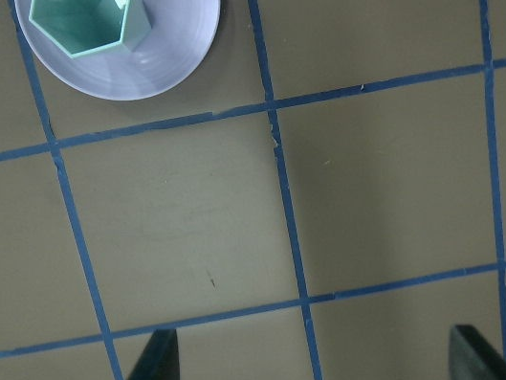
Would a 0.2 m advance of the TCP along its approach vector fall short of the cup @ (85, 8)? yes
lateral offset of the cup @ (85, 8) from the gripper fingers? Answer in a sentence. Laterally, the cup @ (85, 8) lies away from the gripper tips by 0.203 m left.
